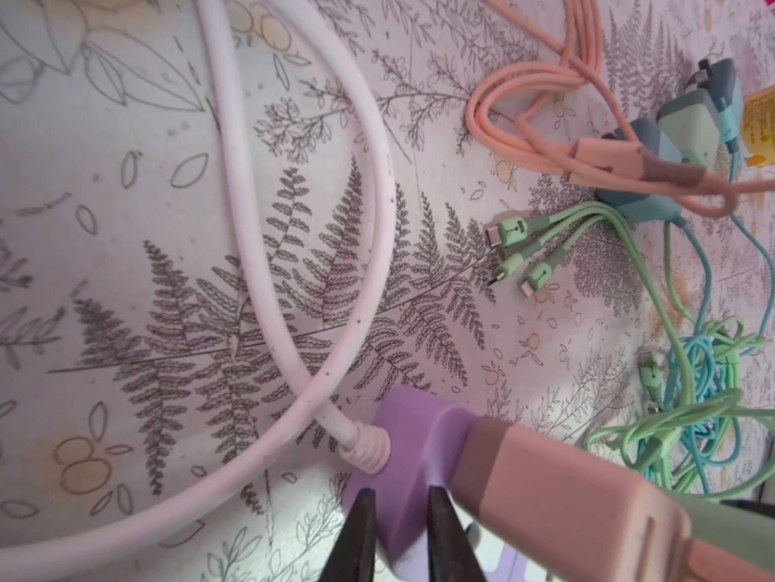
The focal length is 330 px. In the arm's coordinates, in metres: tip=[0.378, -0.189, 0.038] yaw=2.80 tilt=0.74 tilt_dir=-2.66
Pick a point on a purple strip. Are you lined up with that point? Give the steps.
Purple strip: pixel (415, 430)
Going straight down, the gripper lands at: (400, 507)
Offset right in the picture ≈ 0.006 m
Offset up in the picture ≈ 0.018 m
Picture right, in the arm's axes = (cos(yaw), sin(yaw)) = (cos(2.80), sin(2.80)) = (-0.942, 0.335)
Picture up, in the arm's axes = (-sin(yaw), cos(yaw)) = (-0.335, -0.942)
Move = offset right × picture right + offset up × picture up = 0.006 × (-0.942, 0.335) + 0.018 × (-0.335, -0.942) = (-0.012, -0.015) m
Goal = tip + move = (0.378, -0.189) + (-0.012, -0.015) = (0.366, -0.204) m
Length of the move = √((-0.012)² + (-0.015)²) = 0.019 m
Lined up (within 0.02 m)? 0.019 < 0.02, so yes
